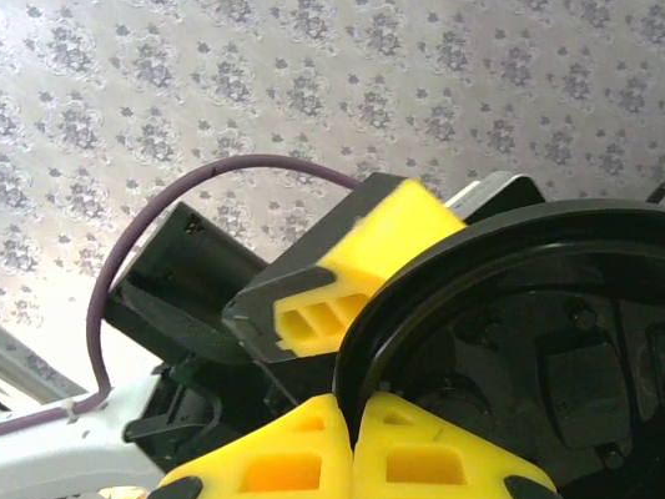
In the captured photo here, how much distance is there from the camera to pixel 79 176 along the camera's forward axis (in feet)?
1.948

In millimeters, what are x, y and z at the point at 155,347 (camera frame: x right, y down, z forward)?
(-90, 50, 250)

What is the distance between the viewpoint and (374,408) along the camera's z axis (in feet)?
0.277

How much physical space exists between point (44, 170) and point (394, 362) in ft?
2.034

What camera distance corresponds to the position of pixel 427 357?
96 millimetres

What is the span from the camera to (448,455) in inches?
2.80

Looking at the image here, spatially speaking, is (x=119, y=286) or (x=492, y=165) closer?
(x=119, y=286)

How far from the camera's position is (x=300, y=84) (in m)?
0.576

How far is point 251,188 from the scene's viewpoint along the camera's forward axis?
0.619 meters

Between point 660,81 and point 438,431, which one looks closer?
point 438,431

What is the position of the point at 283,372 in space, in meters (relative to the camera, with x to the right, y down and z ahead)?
(-0.016, 0.040, 0.159)

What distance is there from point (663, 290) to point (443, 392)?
4.5cm

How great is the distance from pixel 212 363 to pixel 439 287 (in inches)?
8.04

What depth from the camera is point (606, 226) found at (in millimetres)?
77

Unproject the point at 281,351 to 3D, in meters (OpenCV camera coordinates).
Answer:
(-0.015, 0.029, 0.141)

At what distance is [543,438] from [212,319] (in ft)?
0.529

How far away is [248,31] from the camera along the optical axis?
54.7 cm

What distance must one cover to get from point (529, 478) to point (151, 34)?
59.2 centimetres

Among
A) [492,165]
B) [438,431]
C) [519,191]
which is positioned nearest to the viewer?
[438,431]

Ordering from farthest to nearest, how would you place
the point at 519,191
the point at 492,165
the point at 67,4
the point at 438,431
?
1. the point at 492,165
2. the point at 67,4
3. the point at 519,191
4. the point at 438,431

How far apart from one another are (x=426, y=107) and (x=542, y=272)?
0.551 metres

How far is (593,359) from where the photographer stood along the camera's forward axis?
0.093 meters

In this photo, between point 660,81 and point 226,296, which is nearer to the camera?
point 226,296
